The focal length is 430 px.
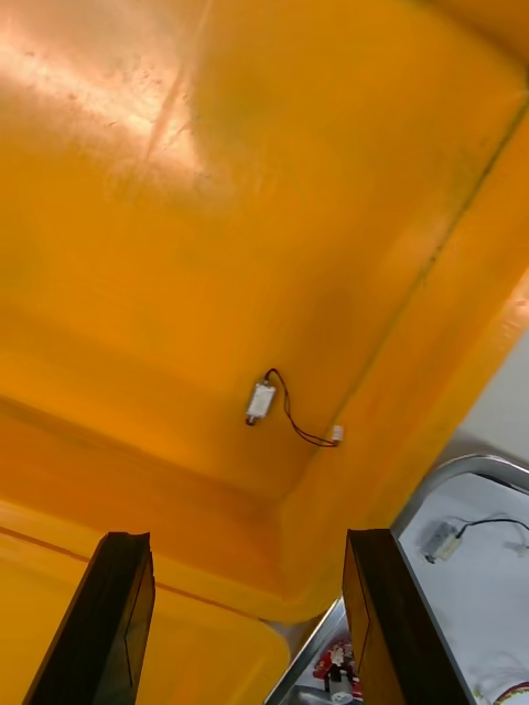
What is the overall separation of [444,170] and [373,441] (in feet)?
0.456

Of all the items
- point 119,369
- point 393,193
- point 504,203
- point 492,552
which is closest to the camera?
point 504,203

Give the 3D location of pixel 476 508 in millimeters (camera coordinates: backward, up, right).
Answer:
(-277, -107, 144)

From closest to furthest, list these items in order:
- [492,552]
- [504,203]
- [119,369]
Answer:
[504,203]
[119,369]
[492,552]

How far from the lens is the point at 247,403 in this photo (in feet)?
0.818

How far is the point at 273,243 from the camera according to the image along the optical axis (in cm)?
22.1

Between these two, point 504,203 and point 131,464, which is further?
point 131,464

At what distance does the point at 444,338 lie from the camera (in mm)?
193

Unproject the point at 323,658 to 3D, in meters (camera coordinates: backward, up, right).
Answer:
(-0.305, -0.226, 0.050)

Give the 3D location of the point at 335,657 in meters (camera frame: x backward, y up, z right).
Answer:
(-0.295, -0.217, 0.056)

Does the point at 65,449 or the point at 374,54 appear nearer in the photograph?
the point at 374,54

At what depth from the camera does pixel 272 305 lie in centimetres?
23.1

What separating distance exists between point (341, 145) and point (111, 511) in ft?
0.687

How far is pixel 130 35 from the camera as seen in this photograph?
19.0 centimetres

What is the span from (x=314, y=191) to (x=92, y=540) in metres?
0.196

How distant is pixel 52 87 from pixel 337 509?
240 millimetres

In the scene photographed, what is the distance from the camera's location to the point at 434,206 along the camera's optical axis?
21.9cm

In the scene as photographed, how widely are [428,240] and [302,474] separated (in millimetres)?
152

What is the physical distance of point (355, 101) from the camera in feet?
0.664

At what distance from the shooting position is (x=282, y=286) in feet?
0.749

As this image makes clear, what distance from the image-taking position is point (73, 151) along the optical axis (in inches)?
8.03

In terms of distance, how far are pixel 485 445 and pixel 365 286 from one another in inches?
5.11

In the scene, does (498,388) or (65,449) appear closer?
(65,449)
